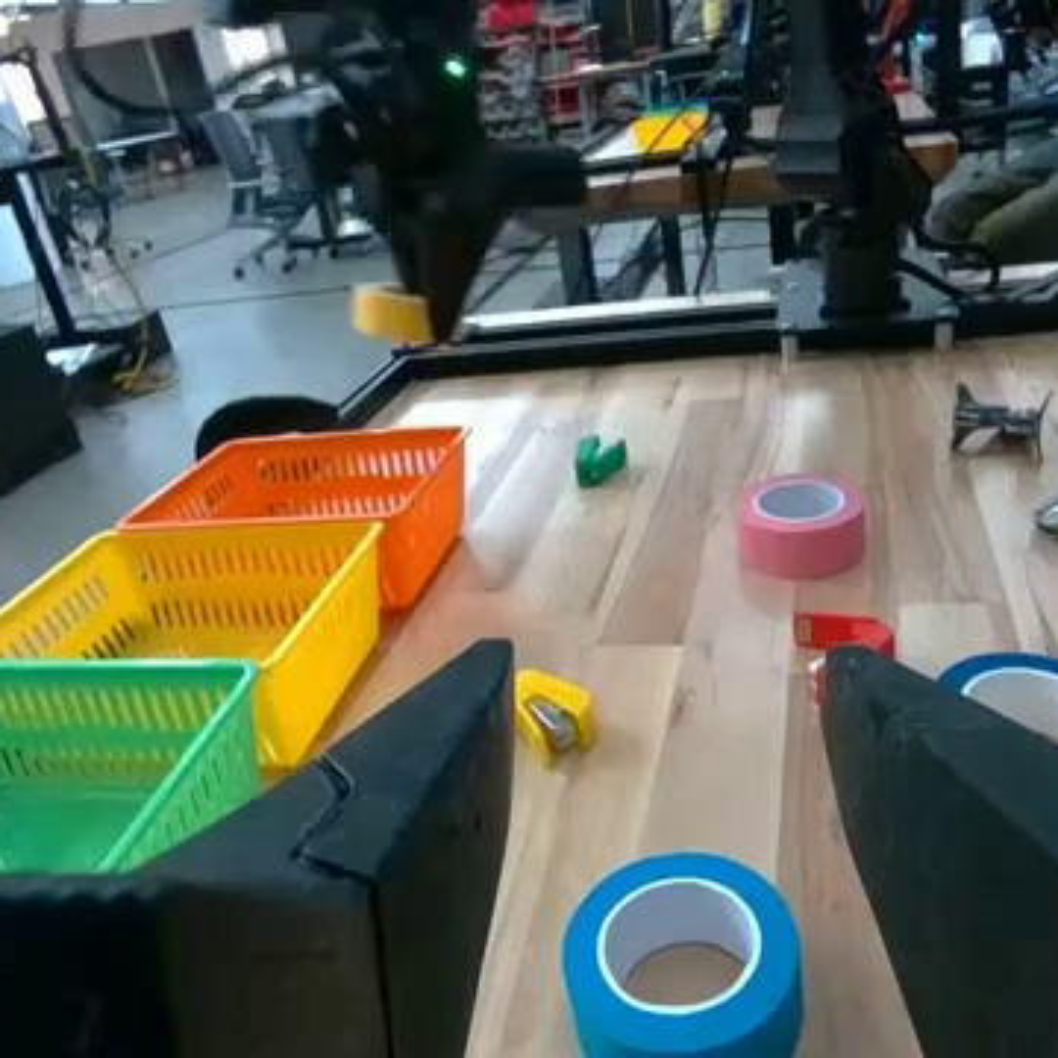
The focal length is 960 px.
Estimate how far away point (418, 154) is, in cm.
44.7
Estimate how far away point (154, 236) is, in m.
5.278
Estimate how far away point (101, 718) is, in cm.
35.2
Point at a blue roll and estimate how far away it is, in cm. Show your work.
Position in the image: (686, 941)
Endpoints: (562, 955), (800, 955)
Span in pixels = 800 - 562 = 238 px
Real span: about 6.1 cm
Distance = focal length * real span / span in pixels = 960 * 6.1 / 238 = 24.6 cm
